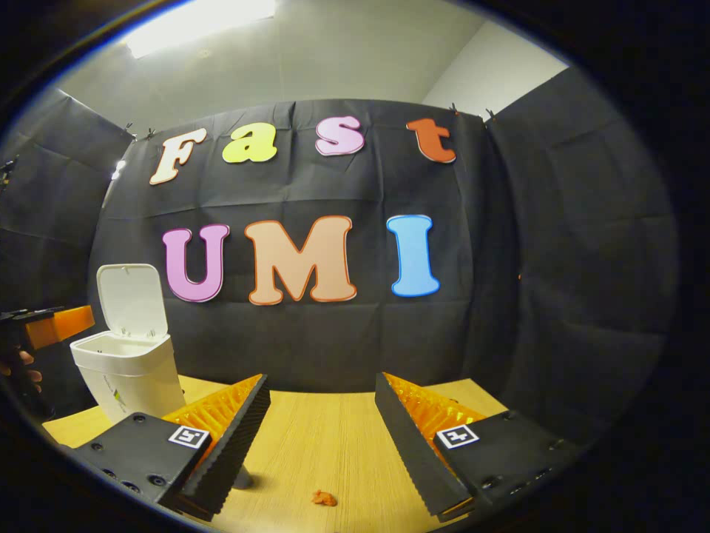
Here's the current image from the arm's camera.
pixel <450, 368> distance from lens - 0.701 m
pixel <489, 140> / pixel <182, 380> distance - 1.745 m
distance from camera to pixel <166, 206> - 0.729 m
